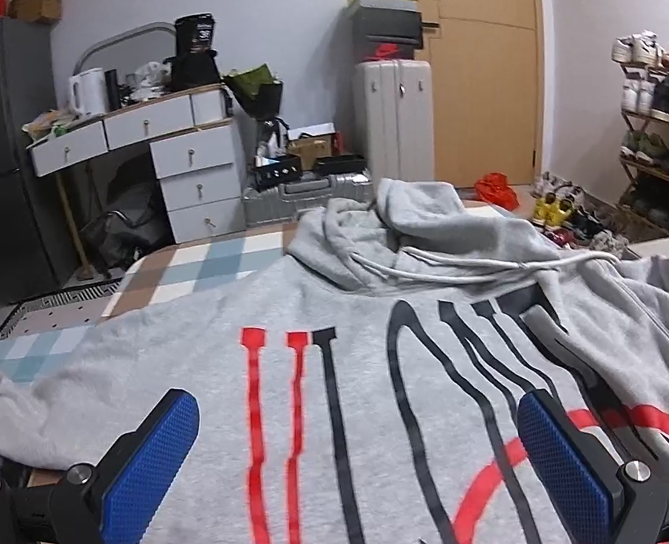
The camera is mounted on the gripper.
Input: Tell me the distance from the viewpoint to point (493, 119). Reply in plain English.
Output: Relative to the camera, point (493, 119) sits at a depth of 1811 mm.
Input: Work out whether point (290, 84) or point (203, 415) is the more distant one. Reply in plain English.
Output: Between point (203, 415) and point (290, 84), the one that lies farther from the camera is point (290, 84).
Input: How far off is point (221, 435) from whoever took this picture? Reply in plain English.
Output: From where the picture was taken, point (221, 435) is about 257 mm away.
